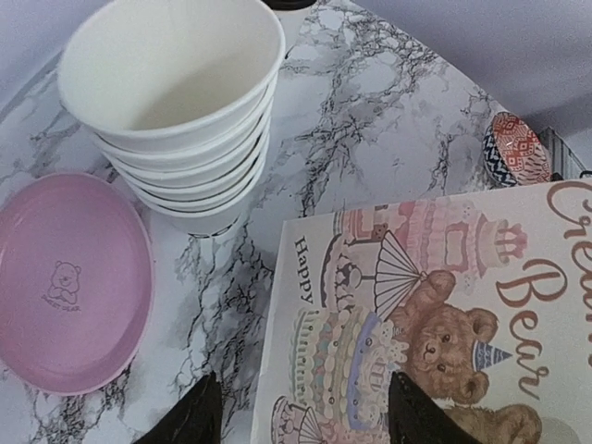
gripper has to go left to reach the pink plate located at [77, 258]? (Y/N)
Y.

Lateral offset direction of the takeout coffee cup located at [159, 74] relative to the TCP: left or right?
The takeout coffee cup located at [159, 74] lies to the gripper's left.

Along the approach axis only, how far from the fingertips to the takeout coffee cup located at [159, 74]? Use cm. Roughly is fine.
The approach depth from the fingertips to the takeout coffee cup located at [159, 74] is about 9 centimeters.

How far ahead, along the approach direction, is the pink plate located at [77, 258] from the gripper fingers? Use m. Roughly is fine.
Depth-wise, along the approach, the pink plate located at [77, 258] lies in front of the fingers by 0.14 meters.

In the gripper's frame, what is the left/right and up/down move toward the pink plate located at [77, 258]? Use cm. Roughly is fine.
To center the pink plate located at [77, 258] on the tool axis, the gripper moves 21 centimeters left and 4 centimeters down.

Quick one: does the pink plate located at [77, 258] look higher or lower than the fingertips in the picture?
The pink plate located at [77, 258] is higher in the picture.

